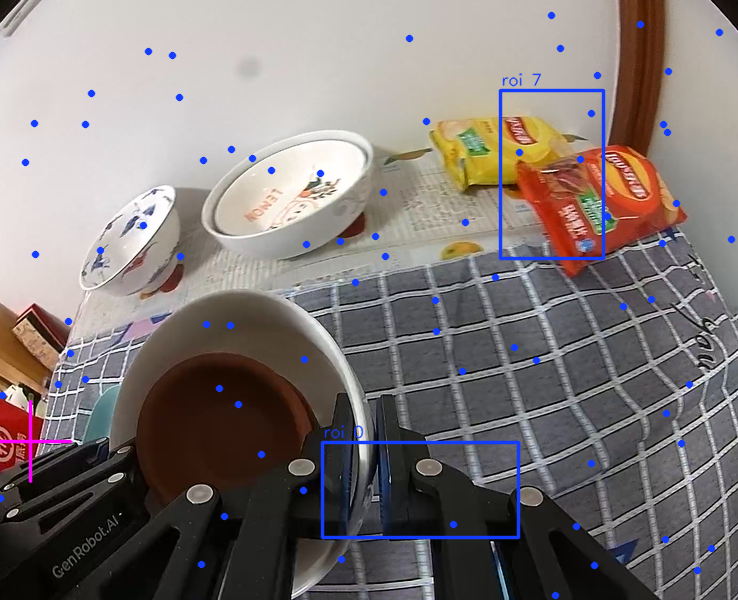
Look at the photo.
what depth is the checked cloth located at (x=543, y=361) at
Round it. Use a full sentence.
The distance between the lens and the checked cloth located at (x=543, y=361) is 9 inches.
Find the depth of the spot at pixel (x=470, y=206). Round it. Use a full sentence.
The photo places the spot at pixel (x=470, y=206) at a depth of 13 inches.
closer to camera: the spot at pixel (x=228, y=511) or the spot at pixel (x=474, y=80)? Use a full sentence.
Out of the spot at pixel (x=228, y=511) and the spot at pixel (x=474, y=80), closest to the camera is the spot at pixel (x=228, y=511).
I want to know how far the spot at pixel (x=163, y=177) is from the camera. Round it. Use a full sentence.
The distance from the camera to the spot at pixel (x=163, y=177) comes out to 15 inches.
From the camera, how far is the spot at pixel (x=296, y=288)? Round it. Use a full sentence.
The distance from the camera to the spot at pixel (x=296, y=288) is 12 inches.
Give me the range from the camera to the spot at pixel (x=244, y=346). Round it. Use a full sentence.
The distance from the camera to the spot at pixel (x=244, y=346) comes out to 5 inches.
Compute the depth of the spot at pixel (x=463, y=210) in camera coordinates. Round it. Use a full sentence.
Looking through the camera, the spot at pixel (x=463, y=210) is about 13 inches away.
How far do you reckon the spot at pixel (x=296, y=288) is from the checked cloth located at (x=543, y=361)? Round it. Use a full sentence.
A string stretched from the spot at pixel (x=296, y=288) to the checked cloth located at (x=543, y=361) would measure 9 inches.
